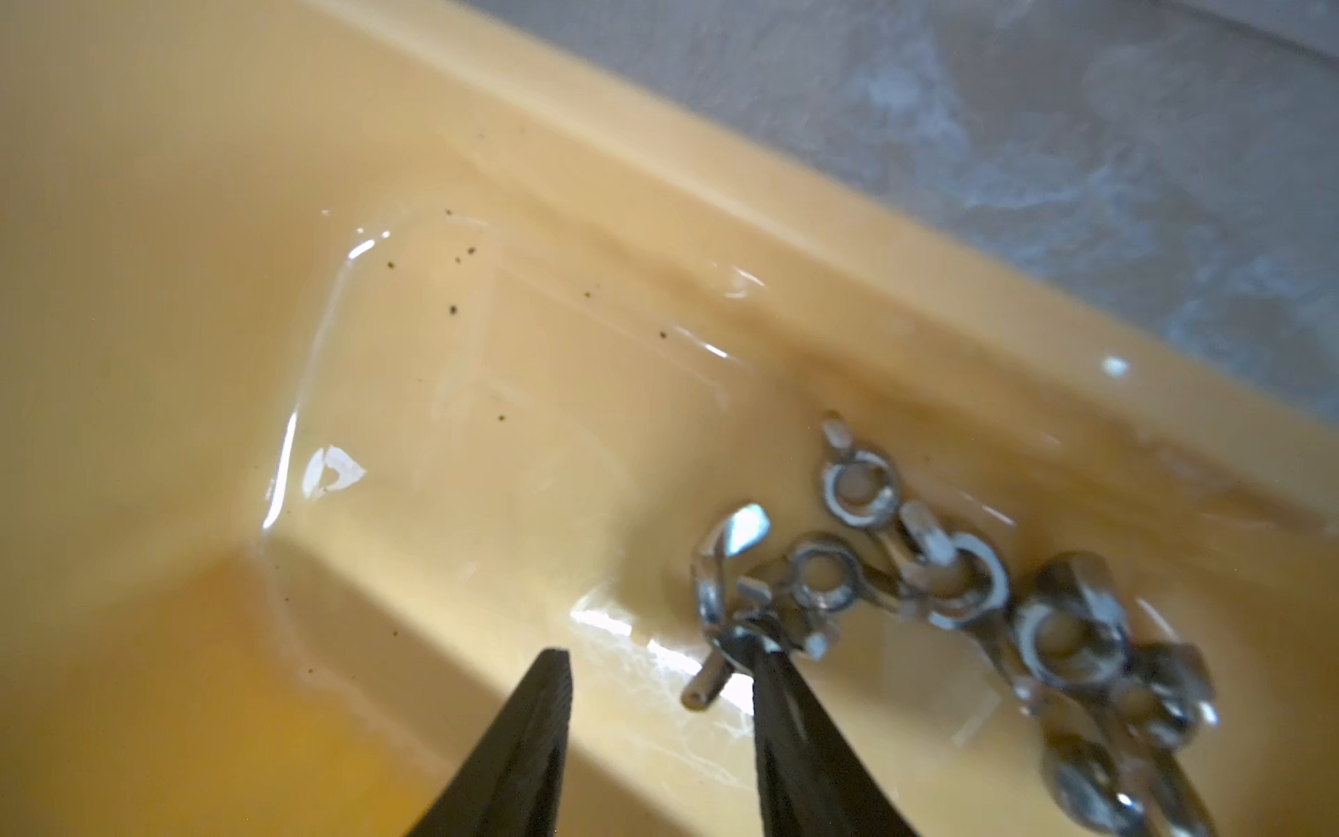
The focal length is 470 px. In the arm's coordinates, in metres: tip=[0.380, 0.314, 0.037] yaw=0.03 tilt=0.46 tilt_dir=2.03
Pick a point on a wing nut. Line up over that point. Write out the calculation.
Wing nut: at (709, 592)
Going straight down, the gripper lands at: (680, 633)
Gap right in the image ≈ 0.007 m
Gap up in the image ≈ 0.013 m
Image right, in the arm's axes = (cos(yaw), sin(yaw)) = (cos(0.03), sin(0.03)) = (1.000, 0.030)
Image up, in the arm's axes = (-sin(yaw), cos(yaw)) = (-0.030, 1.000)
Move = gap right · image right + gap up · image up = 0.007 · (1.000, 0.030) + 0.013 · (-0.030, 1.000) = (0.007, 0.013) m
Target = tip + move = (0.380, 0.314) + (0.007, 0.013) = (0.387, 0.327) m
Distance to move = √(0.007² + 0.013²) = 0.015 m
Lined up before moving (within 0.02 m)? 0.015 < 0.02, so yes
